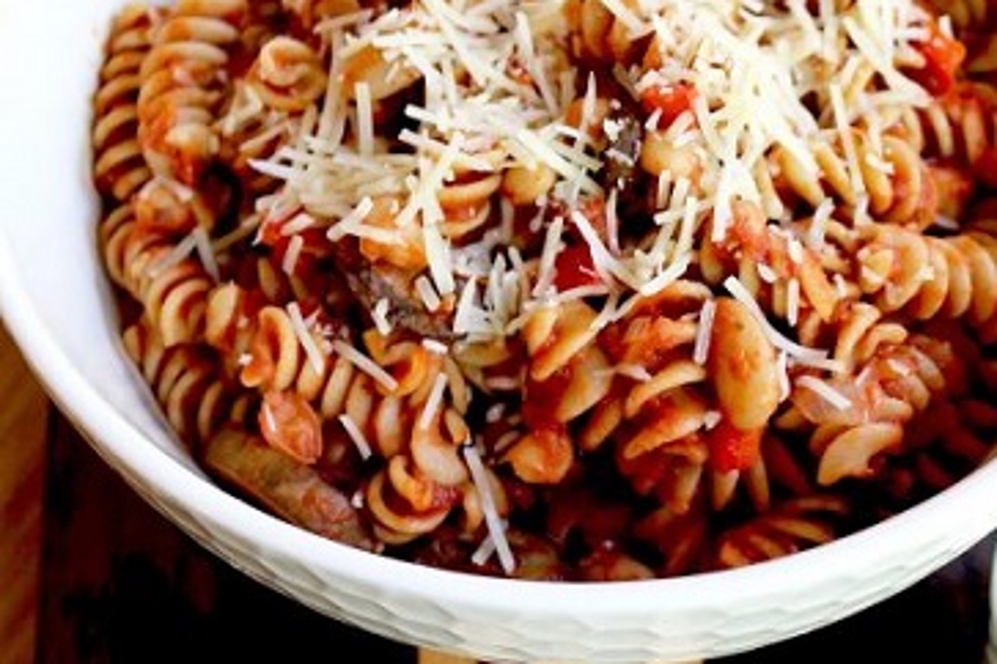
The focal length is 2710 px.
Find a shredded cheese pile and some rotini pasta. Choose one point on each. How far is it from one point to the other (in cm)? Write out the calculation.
Shredded cheese pile: pixel (539, 86), depth ~ 55.0 cm
Rotini pasta: pixel (586, 215), depth ~ 52.8 cm
Gap in the image plane ~ 2.8 cm
Depth gap = 55.0 - 52.8 = 2.2 cm
Distance = sqrt(gap in the image plane**2 + depth gap**2) = sqrt(2.8**2 + 2.2**2) = 3.6 cm
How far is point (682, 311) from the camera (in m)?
0.524
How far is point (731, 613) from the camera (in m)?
0.483
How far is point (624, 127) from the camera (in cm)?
53.5
